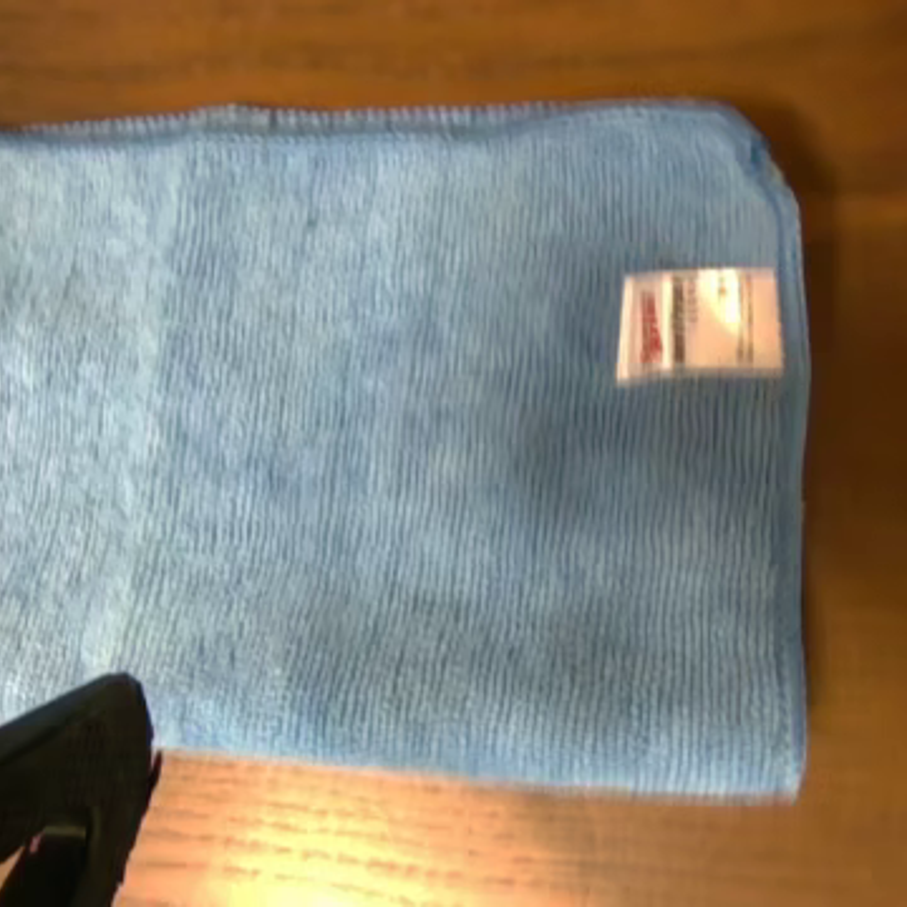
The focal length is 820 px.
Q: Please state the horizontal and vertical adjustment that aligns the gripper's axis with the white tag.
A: 31 millimeters right, 28 millimeters up
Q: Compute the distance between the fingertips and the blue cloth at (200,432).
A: ~122 millimeters
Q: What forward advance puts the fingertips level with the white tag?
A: ~90 millimeters
